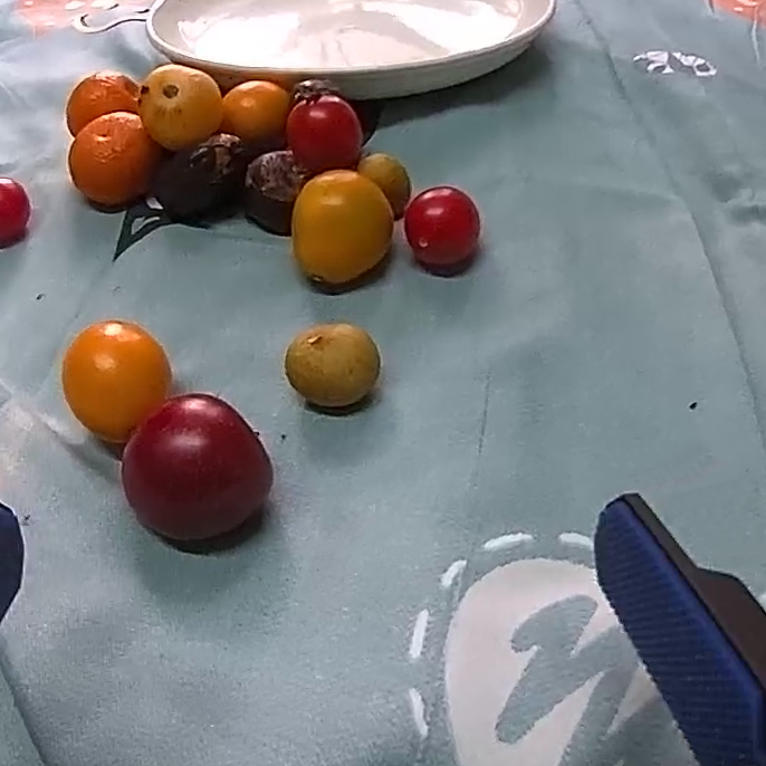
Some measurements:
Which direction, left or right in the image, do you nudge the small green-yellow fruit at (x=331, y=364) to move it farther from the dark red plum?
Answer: Right.
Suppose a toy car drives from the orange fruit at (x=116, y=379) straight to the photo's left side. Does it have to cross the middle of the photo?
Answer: No.
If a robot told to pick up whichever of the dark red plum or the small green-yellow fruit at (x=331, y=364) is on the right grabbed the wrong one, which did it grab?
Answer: The dark red plum.
